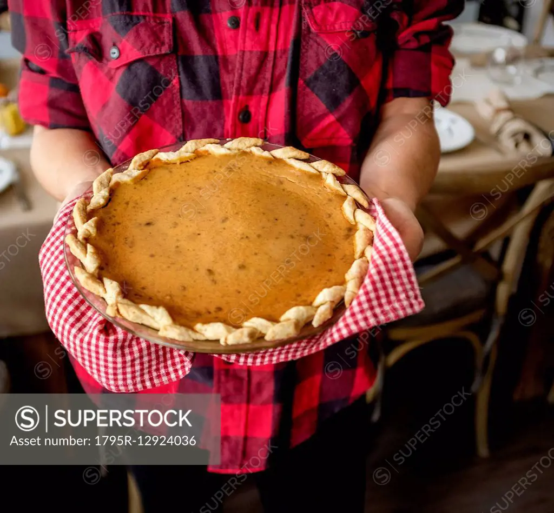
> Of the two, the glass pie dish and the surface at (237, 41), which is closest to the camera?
The glass pie dish
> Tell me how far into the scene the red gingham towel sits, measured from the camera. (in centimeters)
Approximately 70.3 centimeters
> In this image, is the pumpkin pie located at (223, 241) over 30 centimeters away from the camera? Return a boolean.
True
